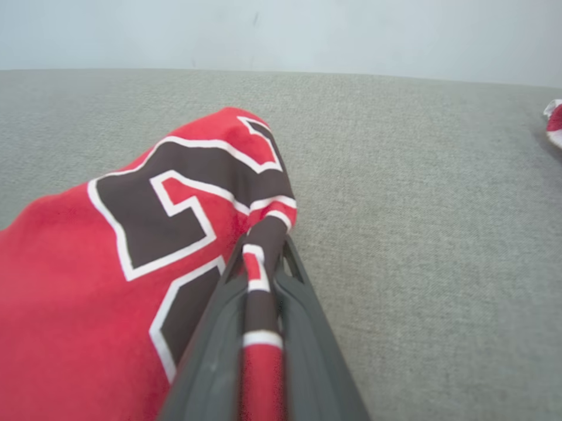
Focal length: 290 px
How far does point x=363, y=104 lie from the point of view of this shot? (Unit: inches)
9.8 in

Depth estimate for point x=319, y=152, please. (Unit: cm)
20.3 cm

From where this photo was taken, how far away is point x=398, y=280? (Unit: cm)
13.8 cm

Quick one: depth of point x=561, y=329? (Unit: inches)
4.8 in

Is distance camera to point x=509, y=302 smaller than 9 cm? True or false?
False

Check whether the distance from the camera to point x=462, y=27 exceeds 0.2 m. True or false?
True

